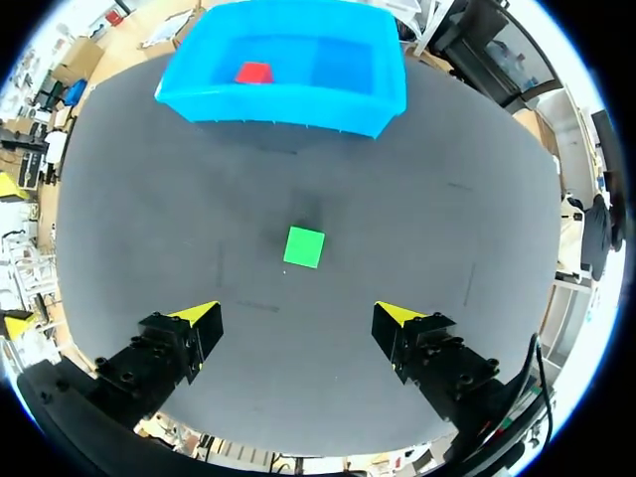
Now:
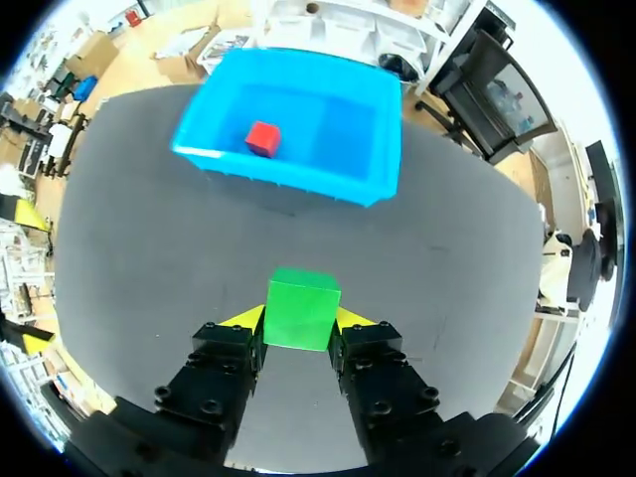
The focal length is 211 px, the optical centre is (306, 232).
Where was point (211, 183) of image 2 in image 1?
[201, 132]
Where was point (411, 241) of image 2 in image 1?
[429, 177]
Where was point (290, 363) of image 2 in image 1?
[303, 326]
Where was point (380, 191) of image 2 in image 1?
[388, 105]
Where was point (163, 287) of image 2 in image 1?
[157, 253]
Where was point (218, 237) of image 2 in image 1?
[211, 186]
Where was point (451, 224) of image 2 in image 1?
[469, 161]
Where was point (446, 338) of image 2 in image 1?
[474, 291]
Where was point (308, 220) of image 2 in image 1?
[311, 155]
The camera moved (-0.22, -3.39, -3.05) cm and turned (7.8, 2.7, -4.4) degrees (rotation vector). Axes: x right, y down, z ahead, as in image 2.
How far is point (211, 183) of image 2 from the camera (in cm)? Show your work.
Match in image 1: (201, 132)
Lens distortion: too large to triangulate
Depth by eye ~ 23.6 cm
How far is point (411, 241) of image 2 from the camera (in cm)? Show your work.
Match in image 1: (429, 177)
Lens distortion: too large to triangulate
Depth by eye ~ 23.8 cm
